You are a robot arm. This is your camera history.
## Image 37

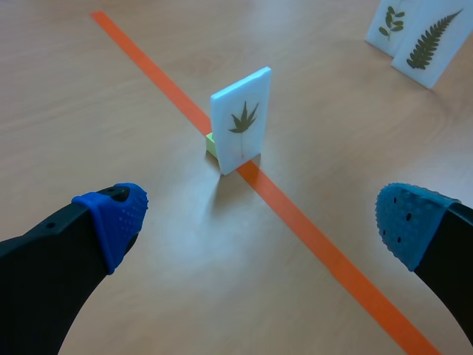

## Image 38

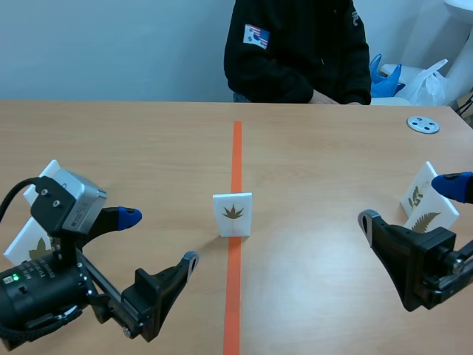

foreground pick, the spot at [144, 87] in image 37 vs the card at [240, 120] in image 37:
the card at [240, 120] in image 37
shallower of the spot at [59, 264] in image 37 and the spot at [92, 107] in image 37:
the spot at [59, 264] in image 37
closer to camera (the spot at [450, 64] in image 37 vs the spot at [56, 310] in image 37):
the spot at [56, 310] in image 37
